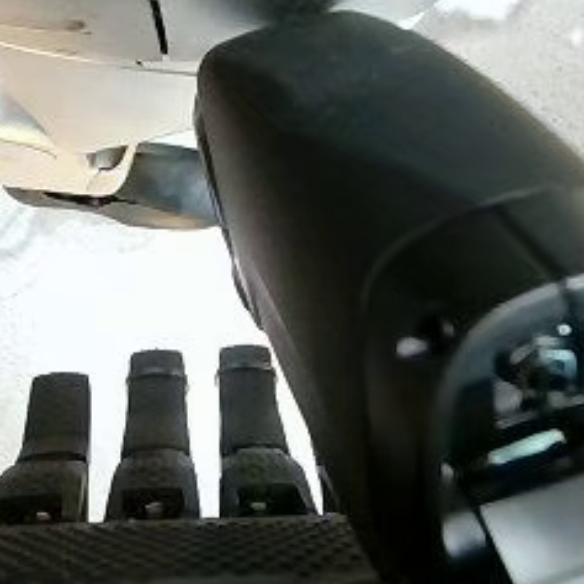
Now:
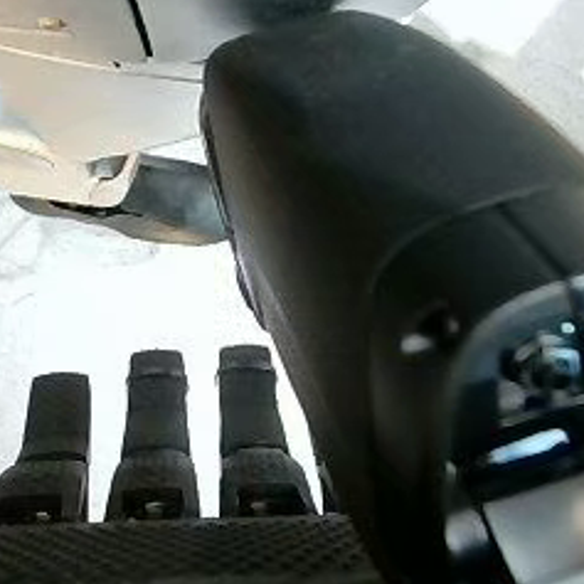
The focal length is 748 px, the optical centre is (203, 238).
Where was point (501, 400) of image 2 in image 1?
on the gripper
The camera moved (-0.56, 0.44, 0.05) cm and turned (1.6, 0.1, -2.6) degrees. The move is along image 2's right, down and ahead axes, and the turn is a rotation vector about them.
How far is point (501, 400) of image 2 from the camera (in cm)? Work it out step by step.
Same point in image 1: it moves with the camera, so can't triangulate
Depth by eye ~ 4.8 cm
